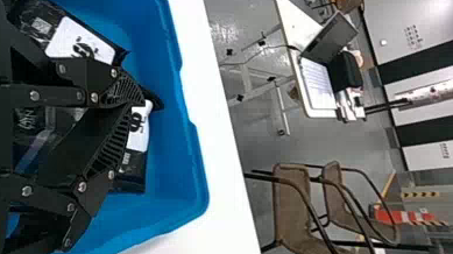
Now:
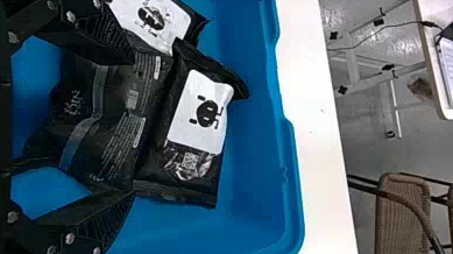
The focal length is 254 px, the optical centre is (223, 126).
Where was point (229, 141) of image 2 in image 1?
[153, 142]
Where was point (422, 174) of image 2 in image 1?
[305, 163]
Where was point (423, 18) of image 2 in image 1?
[289, 43]
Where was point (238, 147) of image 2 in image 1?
[158, 146]
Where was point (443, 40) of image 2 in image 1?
[303, 59]
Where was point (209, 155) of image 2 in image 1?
[138, 153]
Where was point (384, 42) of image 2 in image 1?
[271, 57]
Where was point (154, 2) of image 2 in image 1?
[85, 39]
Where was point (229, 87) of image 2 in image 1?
[149, 102]
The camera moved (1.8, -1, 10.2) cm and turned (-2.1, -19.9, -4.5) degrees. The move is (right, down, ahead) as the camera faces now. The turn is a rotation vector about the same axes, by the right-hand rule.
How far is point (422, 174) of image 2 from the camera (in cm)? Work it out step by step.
In image 1: (305, 163)
Lens distortion: small
Without the rotation = (305, 163) rotated by (2.1, 19.9, 4.5) degrees = (415, 171)
Parallax in x = 415 - 422 = -7 px, too small to triangulate
Depth ≈ 212.9 cm
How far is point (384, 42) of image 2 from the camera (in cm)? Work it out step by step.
In image 1: (271, 57)
Lens distortion: small
Without the rotation = (271, 57) rotated by (2.1, 19.9, 4.5) degrees = (381, 44)
Parallax in x = 381 - 384 = -3 px, too small to triangulate
Depth ≈ 214.1 cm
